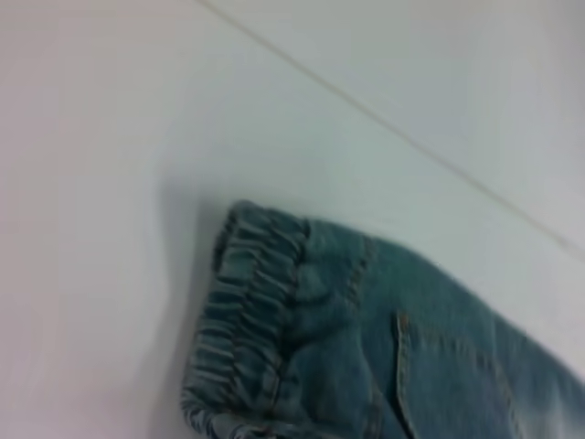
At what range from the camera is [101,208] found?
0.787ft

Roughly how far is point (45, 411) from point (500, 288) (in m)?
0.335

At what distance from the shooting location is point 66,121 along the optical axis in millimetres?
246

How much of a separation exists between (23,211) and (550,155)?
53.0 centimetres

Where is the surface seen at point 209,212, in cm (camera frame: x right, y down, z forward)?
(-3.8, -0.5, 27.6)

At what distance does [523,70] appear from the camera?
624mm

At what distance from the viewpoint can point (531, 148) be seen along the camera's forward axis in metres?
0.559

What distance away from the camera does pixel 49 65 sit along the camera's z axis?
251mm

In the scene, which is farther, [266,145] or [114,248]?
[266,145]

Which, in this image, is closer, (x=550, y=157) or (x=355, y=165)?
(x=355, y=165)

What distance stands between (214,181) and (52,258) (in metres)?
0.092

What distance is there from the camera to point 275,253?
0.266 m

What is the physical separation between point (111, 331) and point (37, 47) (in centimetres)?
13.2

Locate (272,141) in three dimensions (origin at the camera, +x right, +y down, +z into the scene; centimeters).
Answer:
(-0.8, -4.7, 32.5)

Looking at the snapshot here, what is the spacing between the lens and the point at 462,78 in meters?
0.519

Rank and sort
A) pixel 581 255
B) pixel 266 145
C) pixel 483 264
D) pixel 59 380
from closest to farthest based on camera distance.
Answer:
1. pixel 59 380
2. pixel 266 145
3. pixel 483 264
4. pixel 581 255

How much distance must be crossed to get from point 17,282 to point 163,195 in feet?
0.253

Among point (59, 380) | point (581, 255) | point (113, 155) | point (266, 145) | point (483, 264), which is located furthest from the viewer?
point (581, 255)

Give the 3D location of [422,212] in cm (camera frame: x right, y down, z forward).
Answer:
(9.7, -0.7, 39.5)

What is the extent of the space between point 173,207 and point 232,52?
0.118 metres

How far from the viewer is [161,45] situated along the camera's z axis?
0.298 metres

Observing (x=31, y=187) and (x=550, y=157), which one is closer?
(x=31, y=187)

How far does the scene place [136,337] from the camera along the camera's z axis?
0.750 feet
